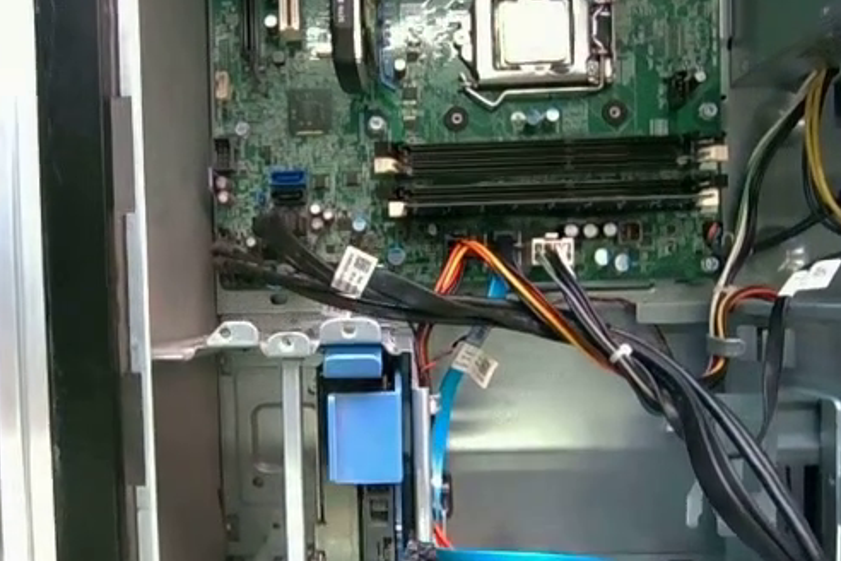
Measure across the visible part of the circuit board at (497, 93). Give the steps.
Real size ~ 24.3 cm
Endpoints: (214, 93), (720, 93)
Size in the image = 720 - 214 = 506 px
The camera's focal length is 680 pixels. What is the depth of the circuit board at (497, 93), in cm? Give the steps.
Distance = focal length * real size / size in the image = 680 * 24.3 / 506 = 32.7 cm
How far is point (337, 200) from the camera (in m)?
0.332
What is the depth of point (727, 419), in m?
0.252
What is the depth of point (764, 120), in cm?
32.7
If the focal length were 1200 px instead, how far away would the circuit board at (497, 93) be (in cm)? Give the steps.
Distance = focal length * real size / size in the image = 1200 * 24.3 / 506 = 57.6 cm
